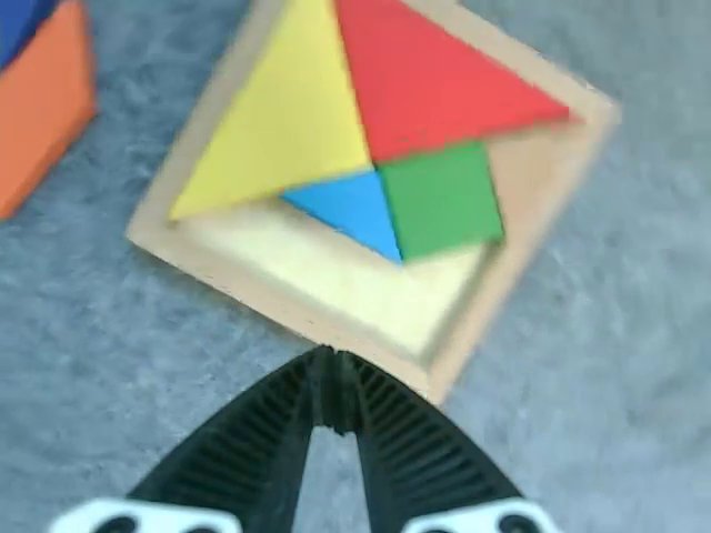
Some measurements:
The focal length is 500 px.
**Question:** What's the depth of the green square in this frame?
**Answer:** roughly 6.5 inches

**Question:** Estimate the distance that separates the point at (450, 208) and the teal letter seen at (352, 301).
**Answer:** I don't see any teal letter in this image.

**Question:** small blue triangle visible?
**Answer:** yes

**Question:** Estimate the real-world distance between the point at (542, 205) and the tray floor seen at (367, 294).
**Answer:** roughly 2.6 inches

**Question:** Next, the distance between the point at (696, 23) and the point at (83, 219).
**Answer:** roughly 8.7 inches

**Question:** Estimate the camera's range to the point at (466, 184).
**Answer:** roughly 6.5 inches

